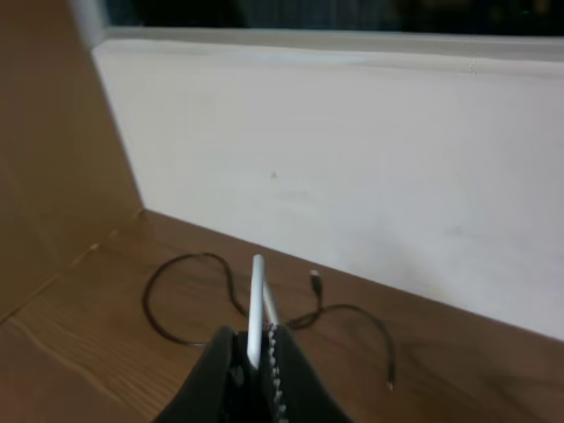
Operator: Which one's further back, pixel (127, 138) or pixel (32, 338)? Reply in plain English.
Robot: The farther one is pixel (127, 138).
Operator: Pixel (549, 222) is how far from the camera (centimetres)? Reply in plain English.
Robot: Its depth is about 46 cm.
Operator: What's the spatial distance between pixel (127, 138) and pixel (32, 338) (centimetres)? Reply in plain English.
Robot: Just about 39 cm.
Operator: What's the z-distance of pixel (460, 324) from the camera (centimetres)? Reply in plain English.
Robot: The depth is 58 cm.
